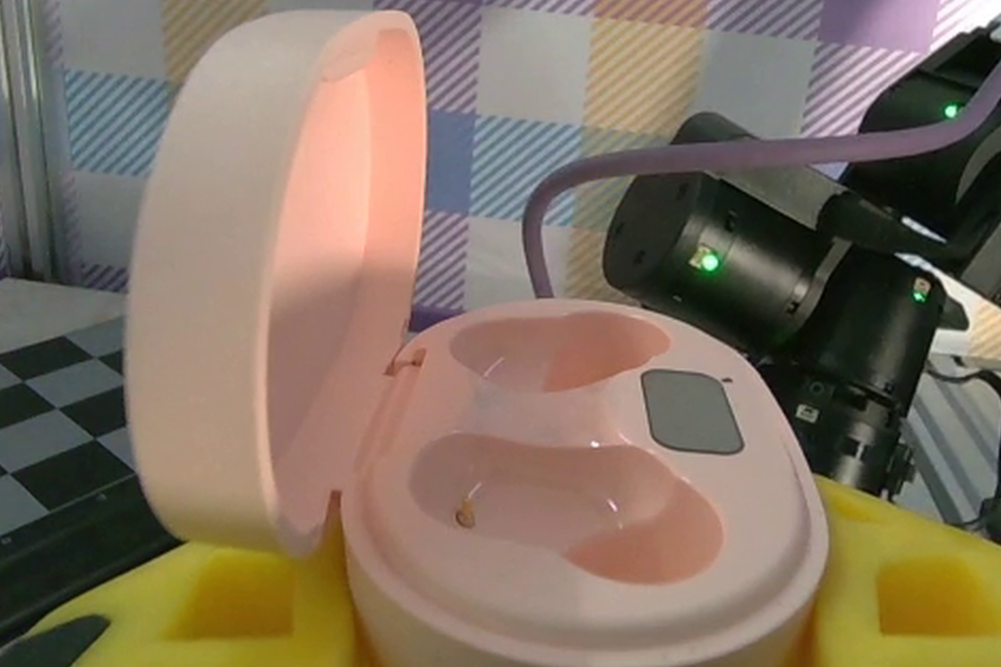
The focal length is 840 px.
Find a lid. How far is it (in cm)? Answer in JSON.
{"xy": [245, 267], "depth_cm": 5.2}
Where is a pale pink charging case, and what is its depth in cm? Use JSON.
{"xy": [569, 484], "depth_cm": 6.9}
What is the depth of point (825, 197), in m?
0.280
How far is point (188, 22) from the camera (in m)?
0.681
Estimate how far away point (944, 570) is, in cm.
6.7
